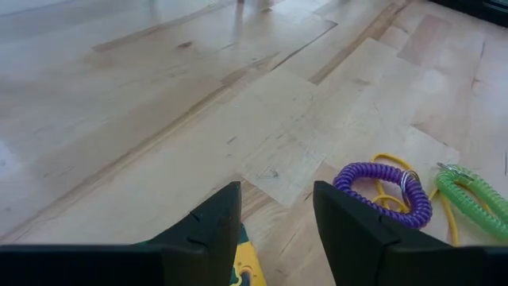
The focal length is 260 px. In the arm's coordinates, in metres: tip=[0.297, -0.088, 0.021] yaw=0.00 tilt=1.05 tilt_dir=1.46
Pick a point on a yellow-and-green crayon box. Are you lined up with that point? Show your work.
Yellow-and-green crayon box: pixel (245, 266)
Where the gripper would land if lowered straight down: (263, 224)
Offset right in the image ≈ -0.010 m
Offset up in the image ≈ -0.024 m
Image right, in the arm's axes = (cos(yaw), sin(yaw)) = (cos(0.00), sin(0.00)) = (1.000, 0.000)
Image up, in the arm's axes = (-sin(yaw), cos(yaw)) = (0.000, 1.000)
Move = offset right × image right + offset up × image up = -0.010 × (1.000, 0.000) + (-0.024) × (0.000, 1.000) = (-0.010, -0.024) m
Goal = tip + move = (0.297, -0.088) + (-0.010, -0.024) = (0.287, -0.112) m
Length of the move = √((-0.010)² + (-0.024)²) = 0.026 m
Lined up (within 0.02 m)? 0.026 ≥ 0.02, so no
